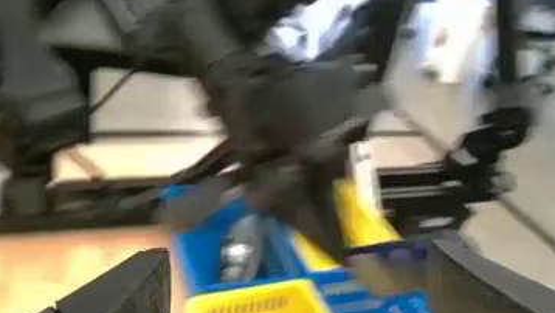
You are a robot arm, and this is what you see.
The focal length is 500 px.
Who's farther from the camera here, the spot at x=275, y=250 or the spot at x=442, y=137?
the spot at x=442, y=137

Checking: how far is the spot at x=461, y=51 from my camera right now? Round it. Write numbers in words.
three hundred sixty-nine centimetres

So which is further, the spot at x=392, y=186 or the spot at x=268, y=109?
the spot at x=392, y=186

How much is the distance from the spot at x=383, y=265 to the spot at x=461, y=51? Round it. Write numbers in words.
three hundred sixty-nine centimetres

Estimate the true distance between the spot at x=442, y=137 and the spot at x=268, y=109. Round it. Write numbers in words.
two hundred eighty-eight centimetres

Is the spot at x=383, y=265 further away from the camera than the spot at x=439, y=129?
nope

